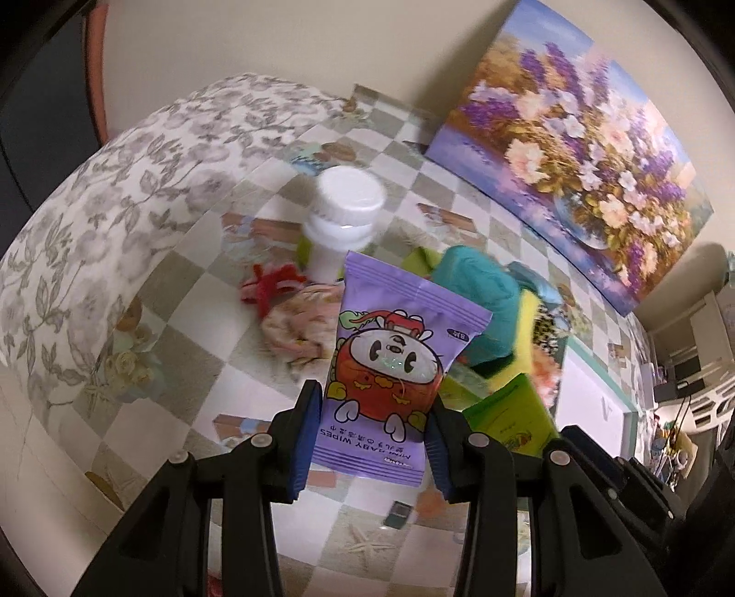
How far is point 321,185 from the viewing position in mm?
175

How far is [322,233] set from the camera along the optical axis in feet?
0.65

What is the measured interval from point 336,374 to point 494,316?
0.464ft

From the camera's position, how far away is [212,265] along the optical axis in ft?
0.77

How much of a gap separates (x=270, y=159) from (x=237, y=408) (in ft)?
0.98

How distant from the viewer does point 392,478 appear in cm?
10.6

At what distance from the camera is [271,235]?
0.27 metres

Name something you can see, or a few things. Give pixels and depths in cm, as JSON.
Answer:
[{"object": "checked worktop", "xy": [193, 294], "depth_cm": 21.7}]

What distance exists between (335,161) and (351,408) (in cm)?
34.7

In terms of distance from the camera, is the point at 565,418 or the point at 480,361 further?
the point at 565,418

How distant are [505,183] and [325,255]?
14.67 inches

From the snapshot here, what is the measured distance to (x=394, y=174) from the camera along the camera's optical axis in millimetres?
369

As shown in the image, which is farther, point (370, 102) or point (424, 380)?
point (370, 102)

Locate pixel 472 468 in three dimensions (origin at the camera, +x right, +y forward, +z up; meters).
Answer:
(0.031, 0.068, -0.044)

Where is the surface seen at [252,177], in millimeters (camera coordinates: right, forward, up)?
(-137, 291, 167)

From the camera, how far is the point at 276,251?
260 mm

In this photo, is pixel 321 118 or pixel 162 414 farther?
pixel 321 118

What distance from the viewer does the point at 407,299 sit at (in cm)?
10.7
